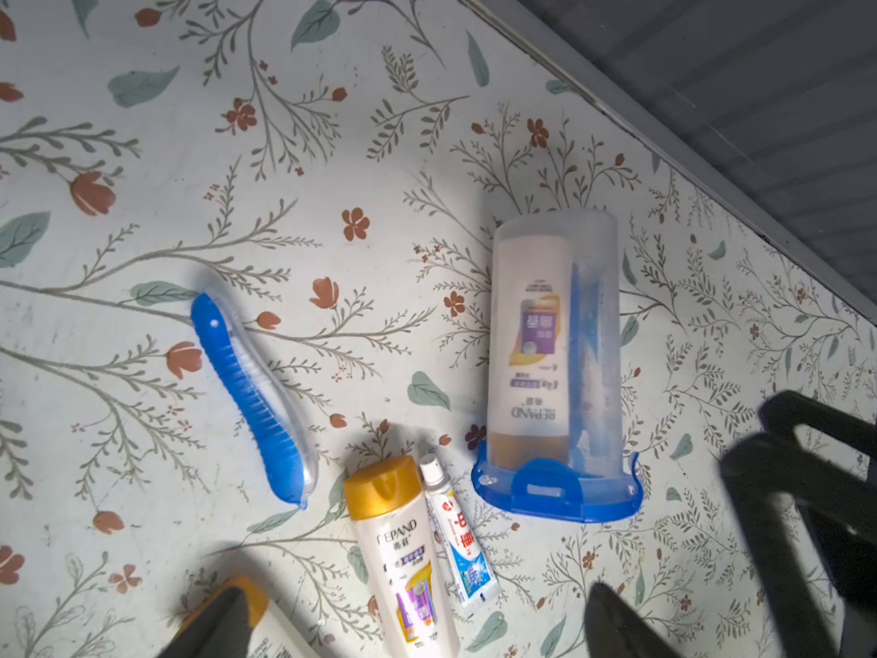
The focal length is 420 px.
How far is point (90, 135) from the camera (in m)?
0.176
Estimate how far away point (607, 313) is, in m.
0.209
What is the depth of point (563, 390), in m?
0.203
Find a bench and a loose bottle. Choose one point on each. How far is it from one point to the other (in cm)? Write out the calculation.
Bench: at (10, 158), depth ≈ 16.6 cm
Loose bottle: at (400, 564), depth ≈ 22.0 cm
Offset across the image ≈ 23.4 cm
Depth offset = 22.0 - 16.6 = 5.4 cm
Distance = √(offset across the image² + depth offset²) = √(23.4² + 5.4²) = 24.0 cm
